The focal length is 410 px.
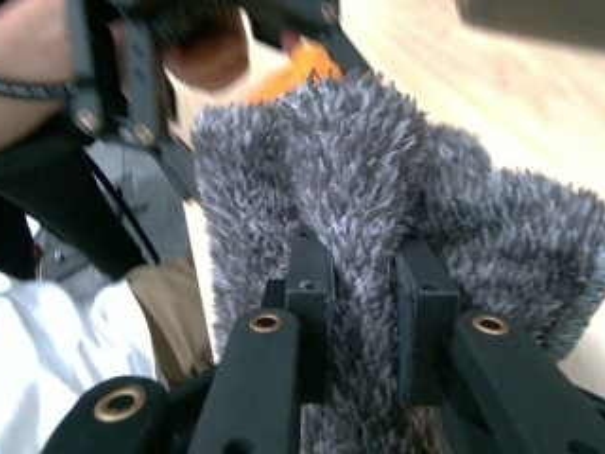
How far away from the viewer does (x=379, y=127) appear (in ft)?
0.277

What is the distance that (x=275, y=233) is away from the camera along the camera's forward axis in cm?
9.8

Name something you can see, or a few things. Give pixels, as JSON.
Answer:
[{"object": "orange toy", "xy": [301, 72]}]

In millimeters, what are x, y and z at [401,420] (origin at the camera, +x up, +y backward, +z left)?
(-40, -84, -21)

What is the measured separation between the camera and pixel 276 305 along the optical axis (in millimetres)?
82

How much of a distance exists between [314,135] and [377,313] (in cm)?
3.9

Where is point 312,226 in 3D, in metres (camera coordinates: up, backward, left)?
(0.000, -0.093, -0.002)

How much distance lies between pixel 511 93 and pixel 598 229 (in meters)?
0.216

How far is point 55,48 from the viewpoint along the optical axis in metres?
0.301

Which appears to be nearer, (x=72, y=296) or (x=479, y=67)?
(x=479, y=67)

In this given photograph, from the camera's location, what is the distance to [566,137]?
0.760 ft

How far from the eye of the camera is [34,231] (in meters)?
1.476

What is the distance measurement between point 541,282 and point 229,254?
0.071 metres

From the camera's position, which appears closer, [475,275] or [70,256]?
[475,275]

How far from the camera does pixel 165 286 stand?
1.276ft

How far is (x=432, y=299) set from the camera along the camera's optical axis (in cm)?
7.2

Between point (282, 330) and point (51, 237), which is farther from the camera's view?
point (51, 237)

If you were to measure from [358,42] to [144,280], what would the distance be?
0.294 metres
